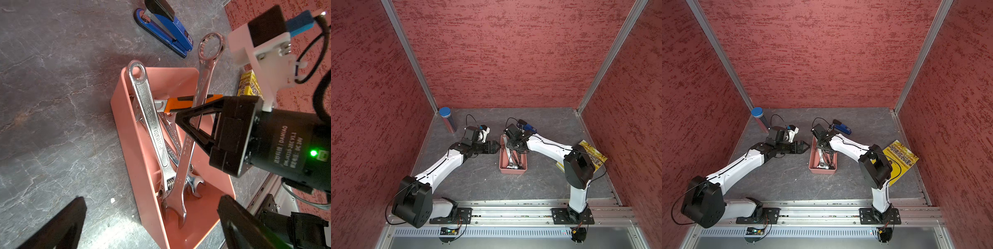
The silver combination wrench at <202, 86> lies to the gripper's right.
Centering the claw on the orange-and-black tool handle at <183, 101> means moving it five centimetres right and one centimetre up.
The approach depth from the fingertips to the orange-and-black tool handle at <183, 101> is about sixteen centimetres.
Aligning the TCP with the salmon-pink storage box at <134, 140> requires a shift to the left.
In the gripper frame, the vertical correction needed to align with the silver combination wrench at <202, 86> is five centimetres up.
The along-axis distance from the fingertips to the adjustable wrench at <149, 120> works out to twelve centimetres.
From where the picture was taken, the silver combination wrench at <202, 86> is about eighteen centimetres away.
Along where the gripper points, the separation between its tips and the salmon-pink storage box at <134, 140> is nine centimetres.
